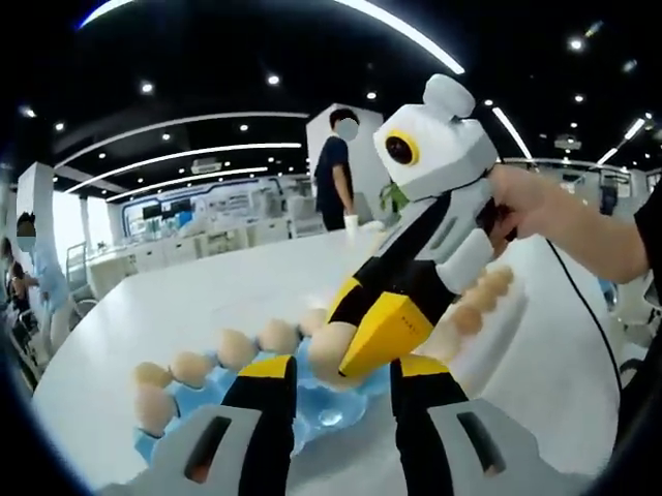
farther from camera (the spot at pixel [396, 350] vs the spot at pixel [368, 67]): the spot at pixel [368, 67]
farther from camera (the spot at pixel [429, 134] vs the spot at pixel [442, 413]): the spot at pixel [429, 134]
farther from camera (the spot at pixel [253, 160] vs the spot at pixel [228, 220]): the spot at pixel [253, 160]
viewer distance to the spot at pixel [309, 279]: 48.8 cm
